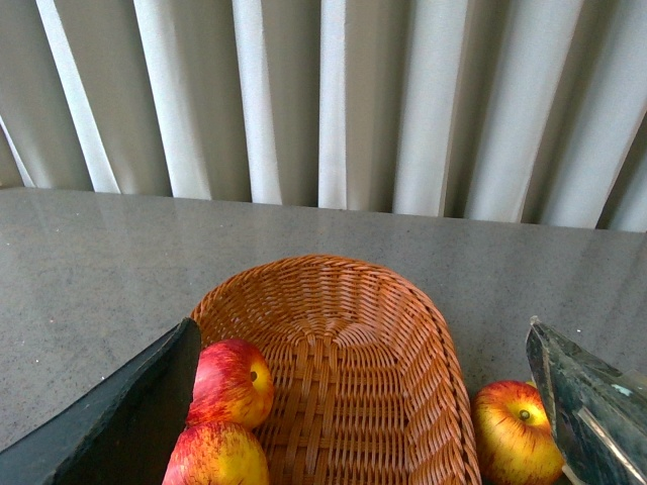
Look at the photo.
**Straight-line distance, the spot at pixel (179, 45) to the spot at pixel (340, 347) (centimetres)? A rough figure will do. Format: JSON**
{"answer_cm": 47}

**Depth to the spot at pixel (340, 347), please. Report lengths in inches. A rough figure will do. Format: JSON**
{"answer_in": 16}

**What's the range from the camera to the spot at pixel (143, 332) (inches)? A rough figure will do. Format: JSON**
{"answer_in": 17}

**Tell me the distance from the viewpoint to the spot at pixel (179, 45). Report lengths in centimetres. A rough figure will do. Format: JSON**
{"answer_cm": 57}

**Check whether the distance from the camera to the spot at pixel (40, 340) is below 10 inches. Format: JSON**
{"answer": false}

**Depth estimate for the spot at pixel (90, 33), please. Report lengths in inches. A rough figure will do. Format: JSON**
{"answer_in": 23}

